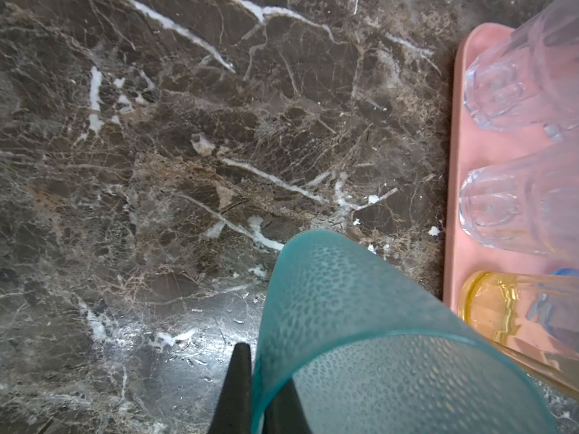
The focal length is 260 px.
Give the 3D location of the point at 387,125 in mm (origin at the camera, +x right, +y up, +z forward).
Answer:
(79, 70, 223)

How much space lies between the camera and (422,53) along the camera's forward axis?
0.236m

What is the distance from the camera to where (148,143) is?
0.160 m

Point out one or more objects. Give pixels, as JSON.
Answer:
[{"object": "teal-green glass", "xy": [349, 321]}]

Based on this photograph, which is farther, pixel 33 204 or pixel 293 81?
pixel 293 81

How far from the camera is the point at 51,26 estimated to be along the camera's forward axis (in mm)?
140

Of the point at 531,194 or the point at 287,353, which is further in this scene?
the point at 531,194

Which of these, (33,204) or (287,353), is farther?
(33,204)

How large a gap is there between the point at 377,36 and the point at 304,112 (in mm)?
92

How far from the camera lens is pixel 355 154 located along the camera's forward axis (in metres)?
0.213

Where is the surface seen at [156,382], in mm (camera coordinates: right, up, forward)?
(-89, -103, 161)

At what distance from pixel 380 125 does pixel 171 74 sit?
16.5cm

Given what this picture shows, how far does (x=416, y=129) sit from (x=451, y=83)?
0.185 ft

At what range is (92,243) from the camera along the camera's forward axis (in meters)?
0.148

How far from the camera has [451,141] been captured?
0.237m

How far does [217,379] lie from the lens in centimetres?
17.4

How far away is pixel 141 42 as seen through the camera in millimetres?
159

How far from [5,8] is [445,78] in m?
0.326
